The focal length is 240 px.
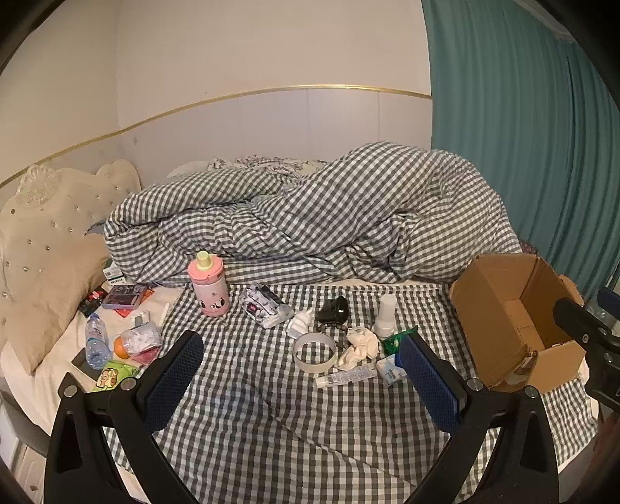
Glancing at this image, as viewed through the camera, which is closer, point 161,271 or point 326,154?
point 161,271

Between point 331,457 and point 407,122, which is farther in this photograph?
point 407,122

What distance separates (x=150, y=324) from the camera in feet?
1.482

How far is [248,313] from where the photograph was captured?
1.784 ft

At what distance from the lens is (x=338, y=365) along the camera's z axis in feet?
1.358

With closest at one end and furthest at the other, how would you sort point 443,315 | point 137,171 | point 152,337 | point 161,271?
1. point 152,337
2. point 443,315
3. point 161,271
4. point 137,171

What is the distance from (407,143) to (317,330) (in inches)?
47.60

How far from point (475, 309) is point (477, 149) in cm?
140.2

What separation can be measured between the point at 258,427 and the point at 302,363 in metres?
0.143

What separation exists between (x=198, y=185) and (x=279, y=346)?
46.5 centimetres

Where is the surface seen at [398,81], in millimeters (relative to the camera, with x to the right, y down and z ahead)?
(543, -1017, 950)

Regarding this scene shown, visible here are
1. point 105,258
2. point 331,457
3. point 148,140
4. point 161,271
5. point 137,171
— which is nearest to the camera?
point 331,457

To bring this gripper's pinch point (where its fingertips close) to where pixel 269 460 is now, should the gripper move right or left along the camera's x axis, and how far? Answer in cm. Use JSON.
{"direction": "left", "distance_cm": 4.7}

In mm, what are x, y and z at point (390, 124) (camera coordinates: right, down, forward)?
(498, -789, 1104)

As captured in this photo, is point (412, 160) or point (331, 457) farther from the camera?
point (412, 160)

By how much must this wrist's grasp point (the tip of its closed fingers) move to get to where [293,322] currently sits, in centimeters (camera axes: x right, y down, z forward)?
(-1.6, 8.0, 34.1)

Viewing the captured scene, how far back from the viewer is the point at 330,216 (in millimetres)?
538

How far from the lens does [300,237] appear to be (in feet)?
1.835

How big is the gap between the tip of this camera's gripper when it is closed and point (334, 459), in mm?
291

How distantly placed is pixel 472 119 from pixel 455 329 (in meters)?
1.427

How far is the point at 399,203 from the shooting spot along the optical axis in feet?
1.671

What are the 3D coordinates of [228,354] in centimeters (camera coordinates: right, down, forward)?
(-15.0, 18.3, 45.1)

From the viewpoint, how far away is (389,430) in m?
0.300

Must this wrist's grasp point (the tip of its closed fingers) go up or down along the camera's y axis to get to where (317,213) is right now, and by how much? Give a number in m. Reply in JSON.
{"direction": "up", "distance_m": 0.153}

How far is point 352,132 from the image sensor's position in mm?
1160

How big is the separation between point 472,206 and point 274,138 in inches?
42.97

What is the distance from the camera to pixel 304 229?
55.3 centimetres
